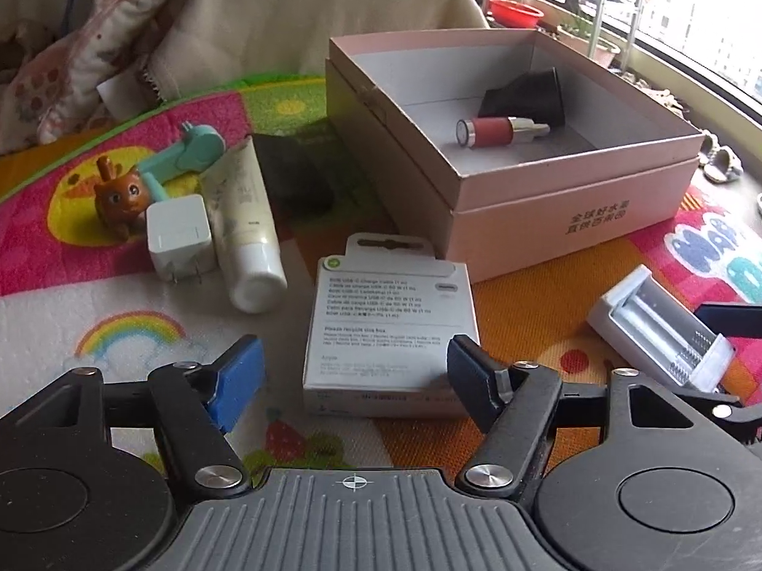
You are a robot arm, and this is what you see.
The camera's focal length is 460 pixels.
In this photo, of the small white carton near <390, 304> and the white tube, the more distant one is the white tube.
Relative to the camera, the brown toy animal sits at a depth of 234 mm.
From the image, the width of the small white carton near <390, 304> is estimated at 66 mm.
